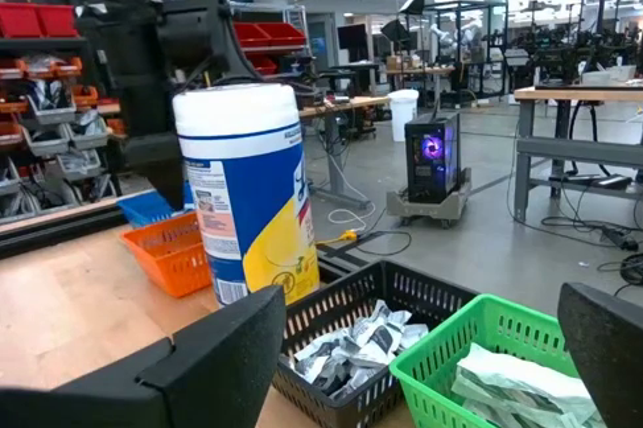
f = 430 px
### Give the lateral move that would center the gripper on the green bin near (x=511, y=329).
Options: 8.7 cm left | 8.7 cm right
8.7 cm right

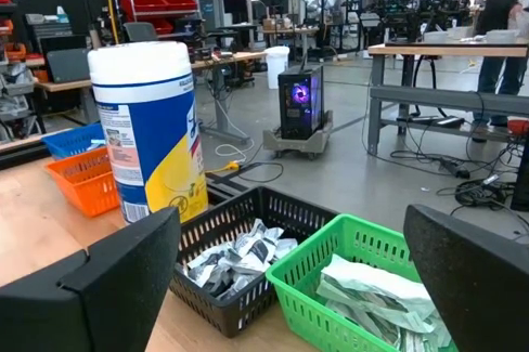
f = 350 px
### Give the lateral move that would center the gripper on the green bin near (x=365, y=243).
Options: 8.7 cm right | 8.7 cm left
8.7 cm right

